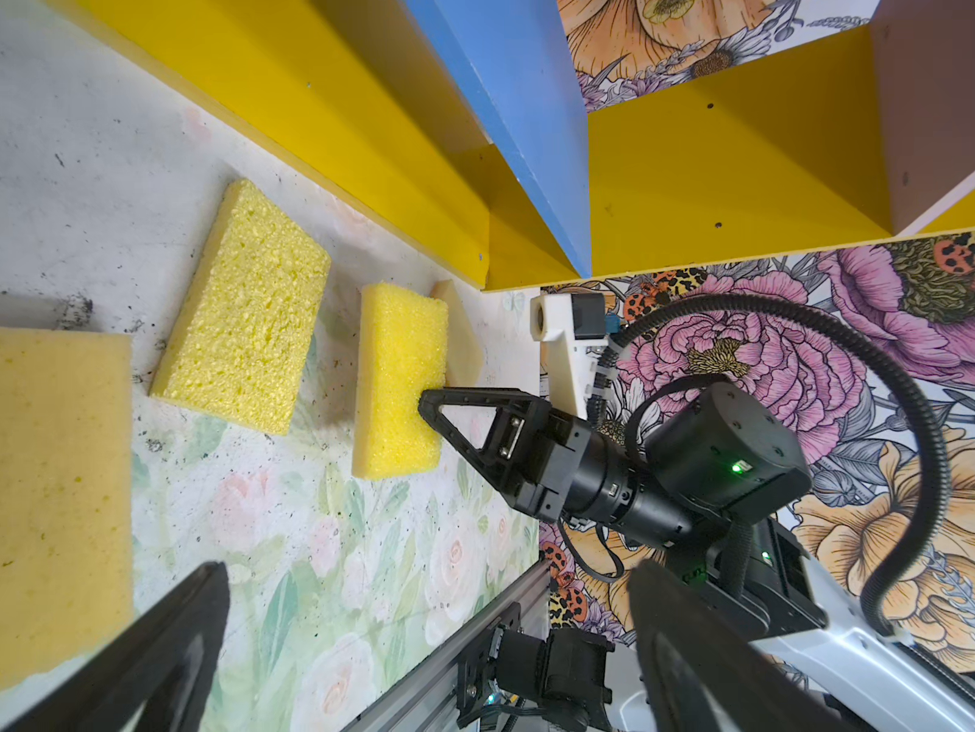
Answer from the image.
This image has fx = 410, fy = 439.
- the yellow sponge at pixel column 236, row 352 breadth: 7 centimeters
